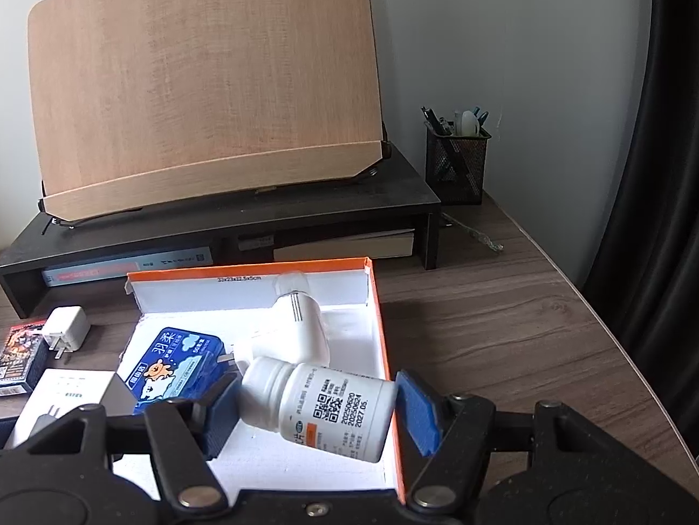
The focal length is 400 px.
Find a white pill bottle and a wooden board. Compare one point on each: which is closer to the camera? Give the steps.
White pill bottle: at (322, 408), depth ≈ 12.3 cm
Wooden board: at (217, 69), depth ≈ 35.7 cm
Comparison: 12.3 < 35.7
Answer: white pill bottle
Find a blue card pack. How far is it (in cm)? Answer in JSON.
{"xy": [178, 367], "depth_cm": 27.8}
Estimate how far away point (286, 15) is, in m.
0.340
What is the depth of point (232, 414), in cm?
12.1
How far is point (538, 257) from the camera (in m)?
0.408
